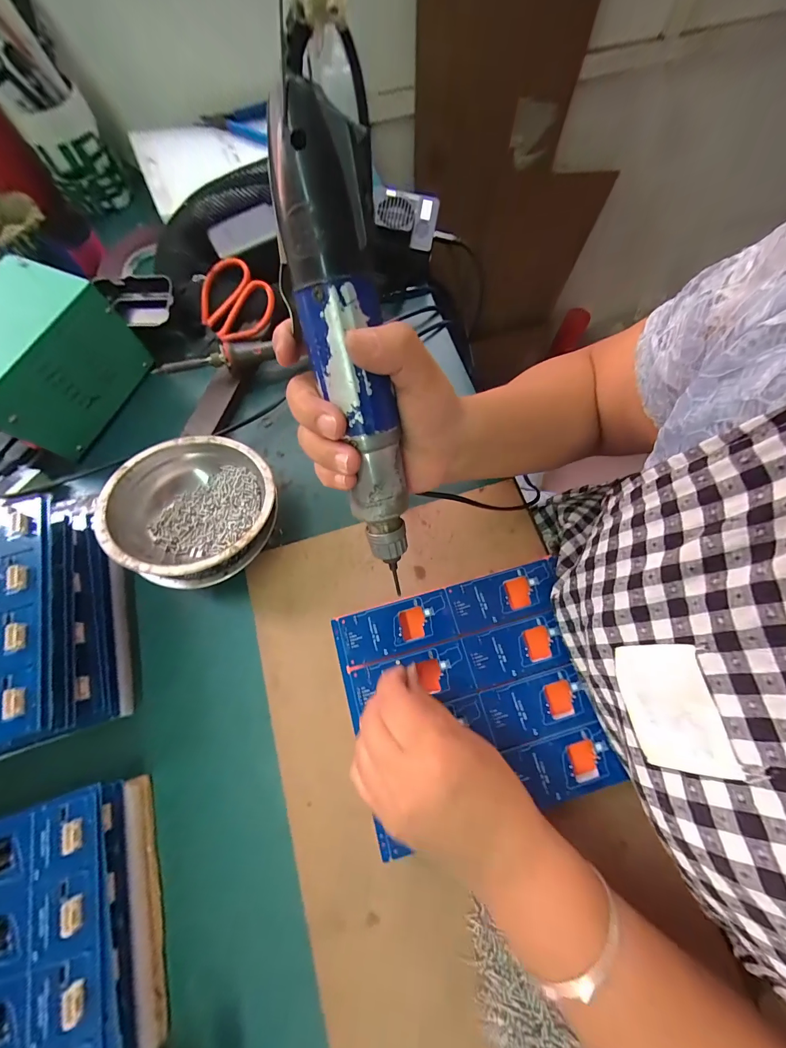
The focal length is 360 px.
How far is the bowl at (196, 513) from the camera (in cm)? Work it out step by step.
Endpoints: (94, 512), (277, 512)
Physical span ≈ 15.4 cm
Apparent span = 277 - 94 = 183 px
Distance = focal length × physical span / apparent span = 360 × 15.4 / 183 = 30.3 cm
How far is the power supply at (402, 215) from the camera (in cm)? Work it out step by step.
Endpoints: (374, 213), (436, 225)
Physical span ≈ 6.7 cm
Apparent span = √((436 - 374)² + (225 - 213)²) = 63 px
Distance = focal length × physical span / apparent span = 360 × 6.7 / 63 = 38.3 cm
